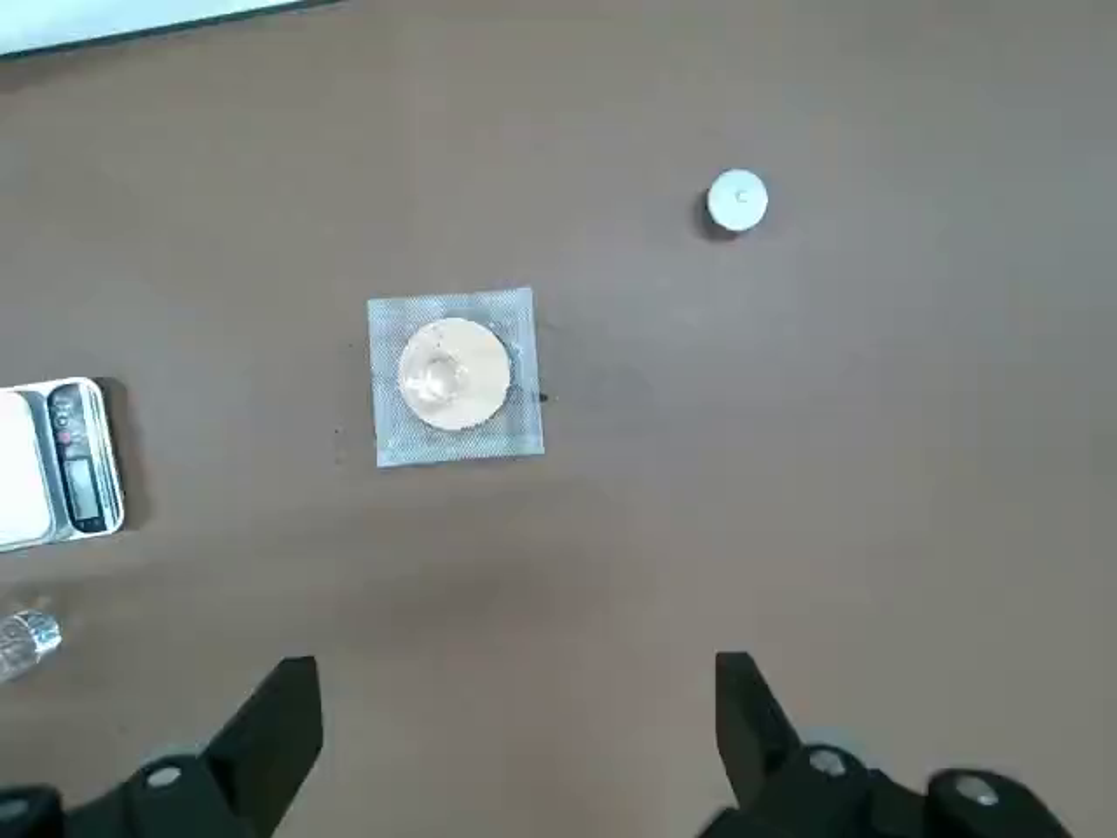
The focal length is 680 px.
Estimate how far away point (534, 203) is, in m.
0.625
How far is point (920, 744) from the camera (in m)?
0.645
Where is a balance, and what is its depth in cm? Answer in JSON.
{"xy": [60, 479], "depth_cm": 61.9}
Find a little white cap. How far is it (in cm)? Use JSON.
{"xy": [735, 199], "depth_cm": 58.8}
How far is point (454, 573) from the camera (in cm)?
64.5
